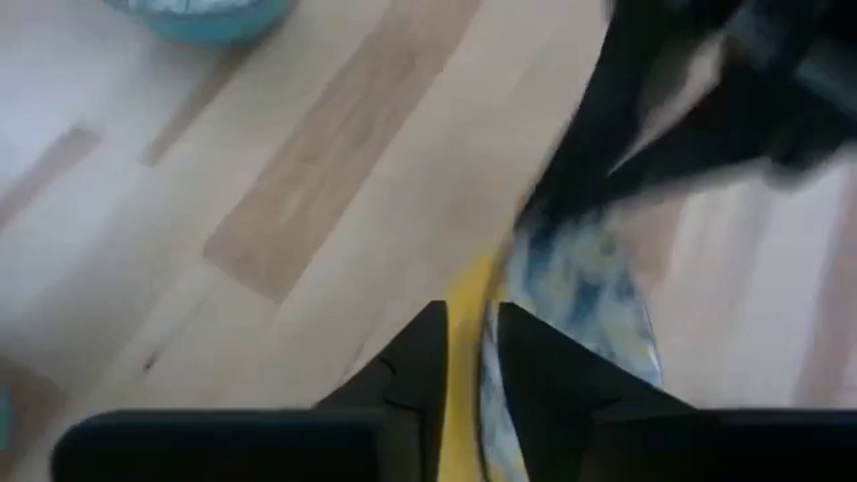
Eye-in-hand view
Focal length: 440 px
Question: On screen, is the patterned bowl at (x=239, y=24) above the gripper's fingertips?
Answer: yes

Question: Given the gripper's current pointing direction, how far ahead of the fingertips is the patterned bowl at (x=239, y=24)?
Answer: roughly 127 millimetres

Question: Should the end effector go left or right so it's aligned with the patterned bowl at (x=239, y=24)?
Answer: left

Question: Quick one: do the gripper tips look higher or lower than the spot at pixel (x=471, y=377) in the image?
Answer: higher

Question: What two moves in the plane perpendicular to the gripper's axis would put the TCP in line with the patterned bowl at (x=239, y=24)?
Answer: left 100 millimetres, up 81 millimetres

